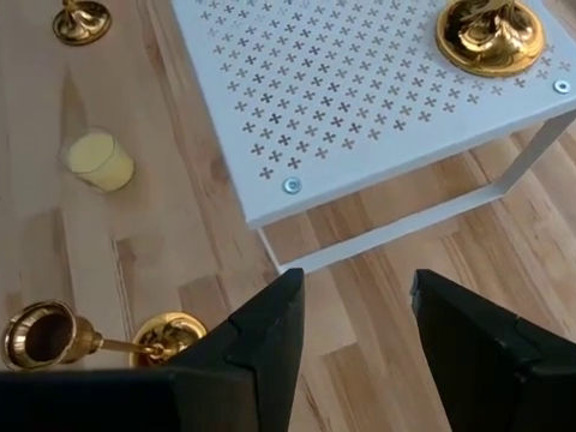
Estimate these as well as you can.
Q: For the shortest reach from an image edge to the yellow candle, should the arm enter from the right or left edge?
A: left
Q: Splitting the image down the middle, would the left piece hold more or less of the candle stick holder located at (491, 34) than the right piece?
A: less
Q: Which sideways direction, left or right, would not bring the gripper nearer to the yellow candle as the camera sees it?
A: right
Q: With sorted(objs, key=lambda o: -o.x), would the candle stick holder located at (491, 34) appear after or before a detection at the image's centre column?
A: before
